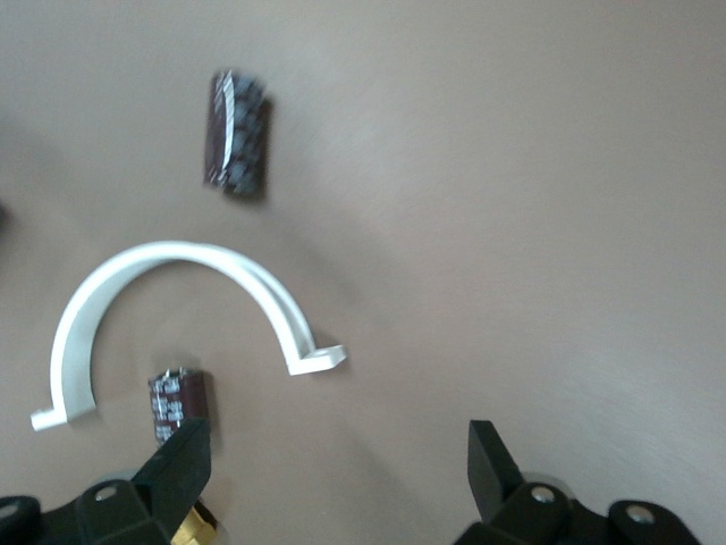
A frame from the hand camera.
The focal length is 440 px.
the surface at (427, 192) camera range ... 25.2 centimeters
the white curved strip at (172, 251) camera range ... 25.6 centimeters
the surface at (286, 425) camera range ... 27.0 centimeters
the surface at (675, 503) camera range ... 23.8 centimeters
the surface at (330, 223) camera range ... 26.1 centimeters
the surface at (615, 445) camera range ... 24.1 centimeters
